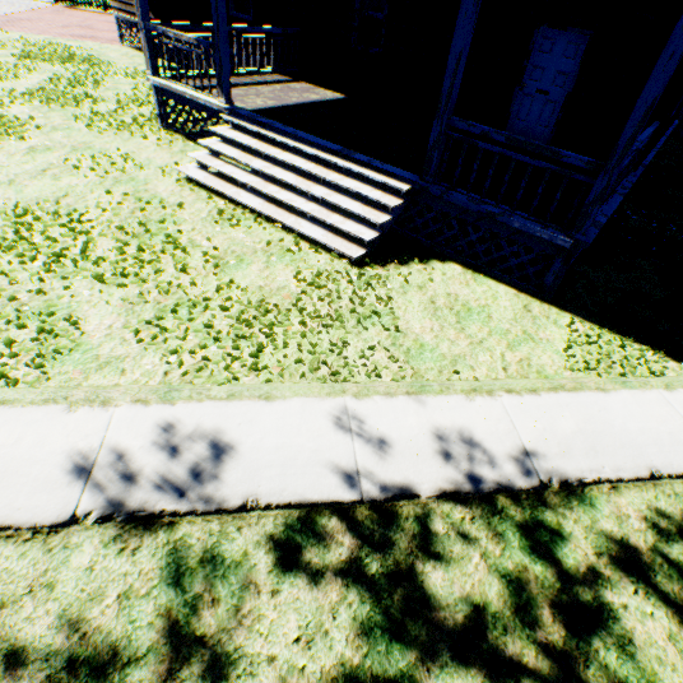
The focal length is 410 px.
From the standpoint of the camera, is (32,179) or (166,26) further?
(166,26)

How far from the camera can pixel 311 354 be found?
492cm

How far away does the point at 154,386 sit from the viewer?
4.29m

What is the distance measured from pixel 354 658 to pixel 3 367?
423cm

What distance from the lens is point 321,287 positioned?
5.99 m

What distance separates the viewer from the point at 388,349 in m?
5.09

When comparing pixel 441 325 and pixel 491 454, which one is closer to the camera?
pixel 491 454

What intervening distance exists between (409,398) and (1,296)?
504cm

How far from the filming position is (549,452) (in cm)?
405

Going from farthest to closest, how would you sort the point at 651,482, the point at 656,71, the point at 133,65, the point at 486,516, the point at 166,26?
the point at 133,65, the point at 166,26, the point at 656,71, the point at 651,482, the point at 486,516

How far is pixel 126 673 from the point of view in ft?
8.23

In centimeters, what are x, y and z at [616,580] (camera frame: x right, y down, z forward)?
(224, 194, 315)

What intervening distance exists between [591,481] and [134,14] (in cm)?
2160

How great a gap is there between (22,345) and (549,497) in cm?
563

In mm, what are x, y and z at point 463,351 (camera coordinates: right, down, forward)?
(1614, 130, 5280)

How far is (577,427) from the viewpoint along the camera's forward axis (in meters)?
4.35

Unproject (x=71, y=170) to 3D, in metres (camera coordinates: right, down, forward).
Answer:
(-5.04, -3.22, 8.04)

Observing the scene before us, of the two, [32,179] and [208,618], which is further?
[32,179]

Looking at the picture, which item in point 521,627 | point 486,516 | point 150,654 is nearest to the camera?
point 150,654

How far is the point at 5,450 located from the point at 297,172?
6.92m

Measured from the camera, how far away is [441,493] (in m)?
3.60

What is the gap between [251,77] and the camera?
459 inches

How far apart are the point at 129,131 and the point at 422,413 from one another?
10021mm
